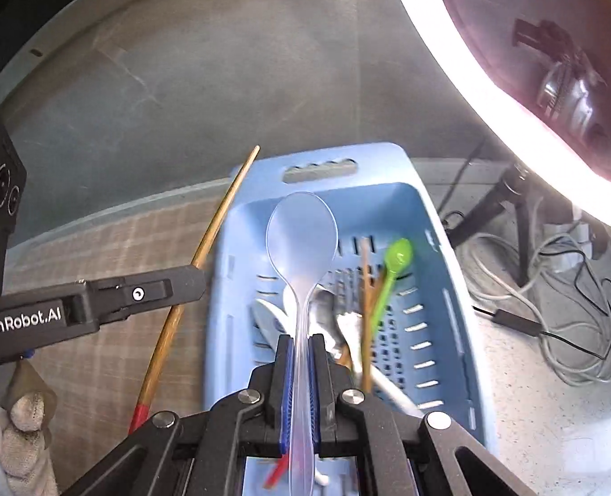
> Q: distance between the point at (x=421, y=439) and the point at (x=334, y=273) in millimetres?
About 217 mm.
> Depth-wise, the point at (x=304, y=98) or the point at (x=263, y=350): which comes first?
The point at (x=263, y=350).
> The point at (x=480, y=289) and the point at (x=130, y=299): which is further from the camera?
The point at (x=480, y=289).
> What distance separates the point at (x=485, y=259) from the camera in millimetres?
About 328 mm.
> What's the depth to the point at (x=421, y=439) in millimetres?
About 58 mm.
> Estimate the camera's range to the point at (x=334, y=273). In millimetres, please.
About 273 mm.
